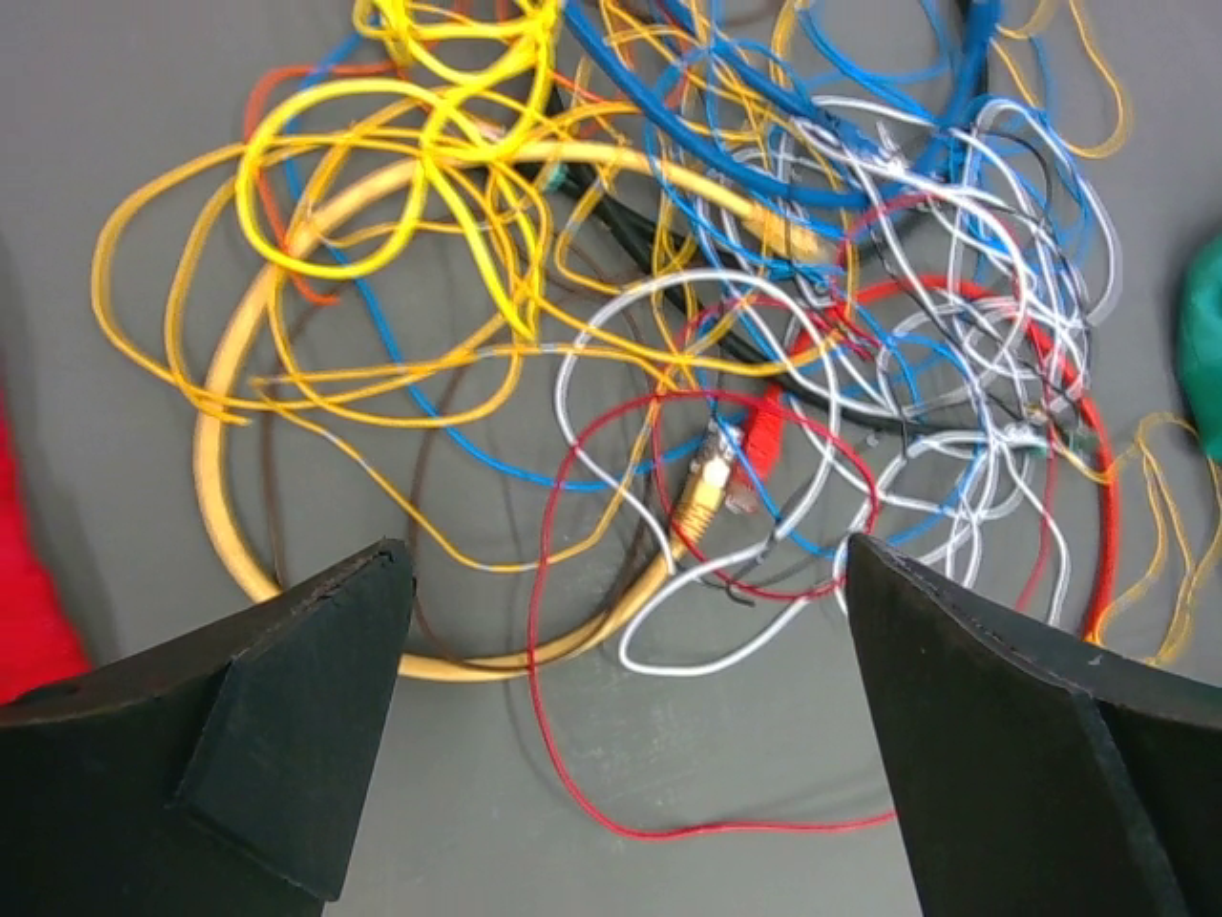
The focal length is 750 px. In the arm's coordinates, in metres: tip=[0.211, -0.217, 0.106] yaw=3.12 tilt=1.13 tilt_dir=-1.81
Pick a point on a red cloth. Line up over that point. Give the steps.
Red cloth: pixel (41, 648)
Going straight down, the gripper lands at: (506, 577)
Offset right in the image ≈ -0.114 m
Offset up in the image ≈ -0.019 m
Image right, in the arm's axes = (cos(yaw), sin(yaw)) = (cos(3.12), sin(3.12)) = (-1.000, 0.022)
Image up, in the arm's axes = (-sin(yaw), cos(yaw)) = (-0.022, -1.000)
Move = offset right × image right + offset up × image up = -0.114 × (-1.000, 0.022) + (-0.019) × (-0.022, -1.000) = (0.114, 0.016) m
New position = tip + move = (0.211, -0.217) + (0.114, 0.016) = (0.325, -0.201) m
Distance to move = √(0.114² + 0.016²) = 0.115 m
Lined up to begin with (within 0.02 m)? 0.115 ≥ 0.02, so no
